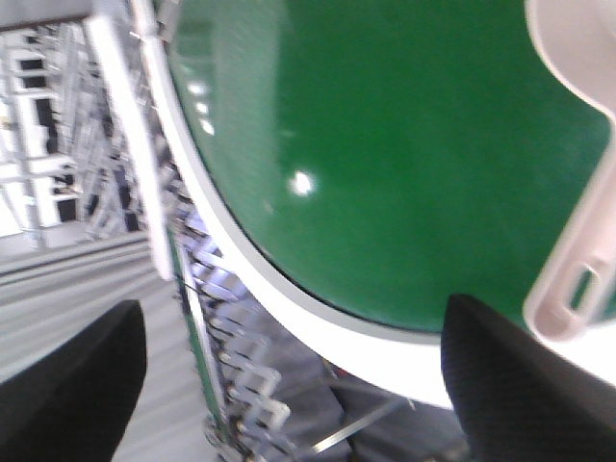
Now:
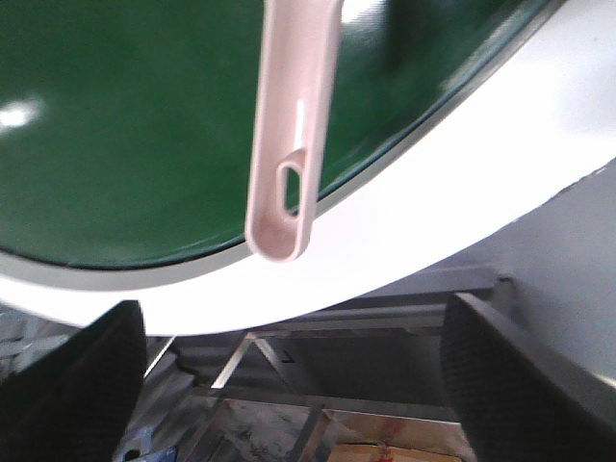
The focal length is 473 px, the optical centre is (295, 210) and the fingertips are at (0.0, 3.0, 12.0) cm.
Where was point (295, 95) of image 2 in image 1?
[611, 222]
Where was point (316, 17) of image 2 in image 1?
out of view
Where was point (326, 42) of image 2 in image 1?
out of view
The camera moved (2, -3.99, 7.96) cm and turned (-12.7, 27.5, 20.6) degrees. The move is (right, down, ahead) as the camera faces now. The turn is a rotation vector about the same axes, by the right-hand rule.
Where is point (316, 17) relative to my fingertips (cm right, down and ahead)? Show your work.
Same point in image 1: out of view, so can't triangulate
Estimated depth ~ 18.8 cm
Right of the camera = (x - centre x) * depth / focal length = (316 - 295) * 18.8 / 473 = 0.8 cm
Down from the camera = (y - centre y) * depth / focal length = (17 - 210) * 18.8 / 473 = -7.7 cm
Offset = (right, down, depth) - fingertips = (0.8, -7.7, 18.8) - (0.0, 3.0, 12.0) = (0.8, -10.7, 6.8) cm
Between the fingers? no
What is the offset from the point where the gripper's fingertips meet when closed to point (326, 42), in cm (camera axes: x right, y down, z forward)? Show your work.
Same point in image 1: out of view, so can't triangulate
Estimated depth ~ 18.7 cm
Right of the camera = (x - centre x) * depth / focal length = (326 - 295) * 18.7 / 473 = 1.2 cm
Down from the camera = (y - centre y) * depth / focal length = (42 - 210) * 18.7 / 473 = -6.6 cm
Offset = (right, down, depth) - fingertips = (1.2, -6.6, 18.7) - (0.0, 3.0, 12.0) = (1.2, -9.6, 6.7) cm
Between the fingers? no
